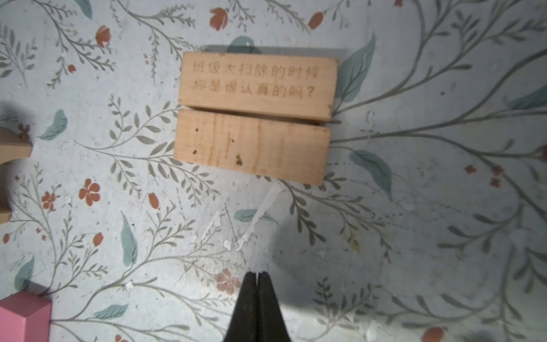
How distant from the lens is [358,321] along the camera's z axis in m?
0.107

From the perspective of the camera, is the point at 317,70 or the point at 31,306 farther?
the point at 31,306

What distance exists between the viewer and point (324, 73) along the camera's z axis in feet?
0.294

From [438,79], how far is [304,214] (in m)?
0.084

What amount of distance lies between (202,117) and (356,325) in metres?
0.124

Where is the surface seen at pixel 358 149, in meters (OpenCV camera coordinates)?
(0.041, -0.010, 0.103)

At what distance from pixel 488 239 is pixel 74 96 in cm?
23.9

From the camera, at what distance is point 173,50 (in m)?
0.114

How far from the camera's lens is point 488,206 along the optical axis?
0.098m

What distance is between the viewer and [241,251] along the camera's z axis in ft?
0.372

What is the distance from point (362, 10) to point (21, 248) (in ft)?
0.856

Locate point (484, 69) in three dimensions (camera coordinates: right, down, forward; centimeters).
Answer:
(9.1, -4.1, 9.5)

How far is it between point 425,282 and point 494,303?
0.027m

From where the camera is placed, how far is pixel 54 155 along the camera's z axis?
12.8 cm

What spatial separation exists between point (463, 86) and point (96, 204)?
20.9 centimetres

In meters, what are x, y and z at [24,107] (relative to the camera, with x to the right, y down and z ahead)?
(-0.176, -0.042, 0.130)

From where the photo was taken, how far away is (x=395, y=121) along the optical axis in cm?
10.1

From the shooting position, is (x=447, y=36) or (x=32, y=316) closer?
(x=447, y=36)

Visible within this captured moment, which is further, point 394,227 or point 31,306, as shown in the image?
point 31,306

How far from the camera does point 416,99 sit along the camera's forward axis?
99 millimetres

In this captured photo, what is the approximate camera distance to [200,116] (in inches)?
3.87
